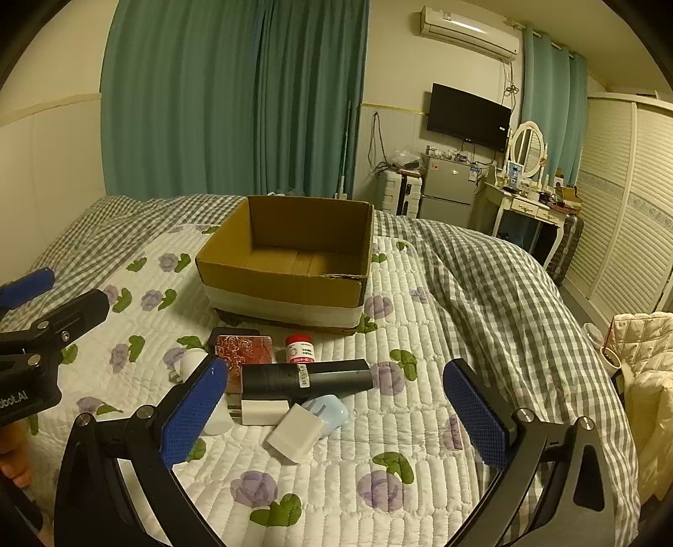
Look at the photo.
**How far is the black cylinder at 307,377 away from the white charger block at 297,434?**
~6.4 centimetres

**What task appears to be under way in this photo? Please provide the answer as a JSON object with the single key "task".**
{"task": "packing small items into an open cardboard box"}

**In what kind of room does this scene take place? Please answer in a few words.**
A bedroom

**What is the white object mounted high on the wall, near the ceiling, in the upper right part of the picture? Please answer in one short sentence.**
It is a wall-mounted air conditioner.

